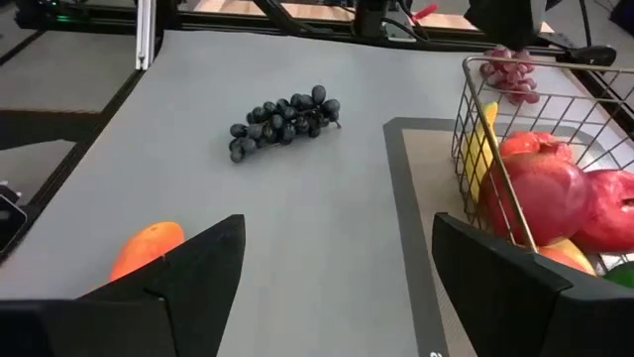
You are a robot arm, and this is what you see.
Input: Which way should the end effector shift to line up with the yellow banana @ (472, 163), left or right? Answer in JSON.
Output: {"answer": "right"}
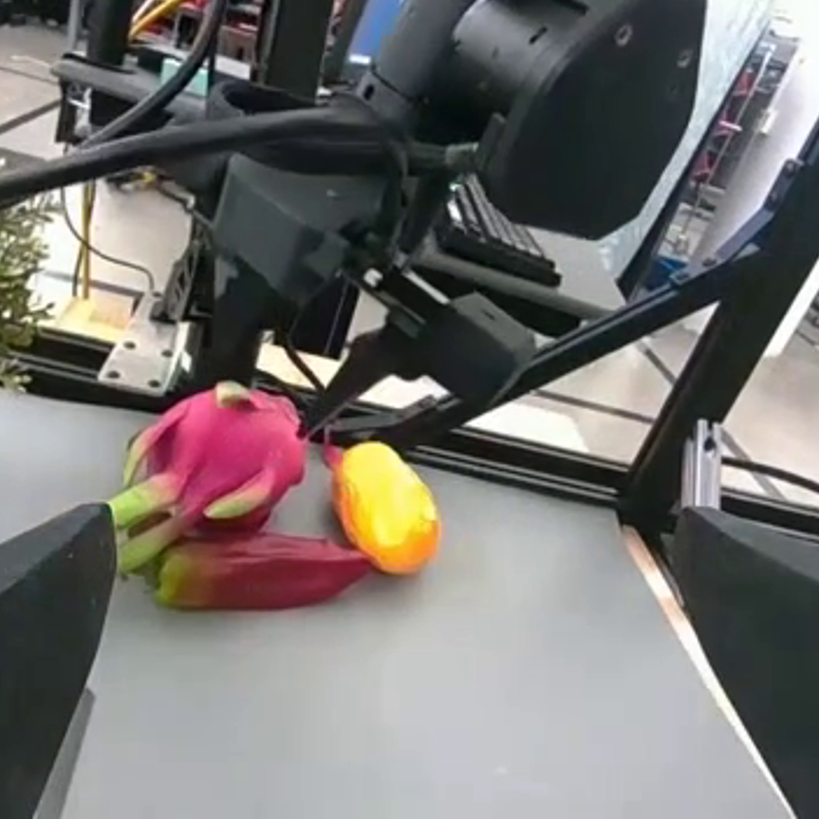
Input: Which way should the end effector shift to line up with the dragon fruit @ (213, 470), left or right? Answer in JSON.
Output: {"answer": "left"}
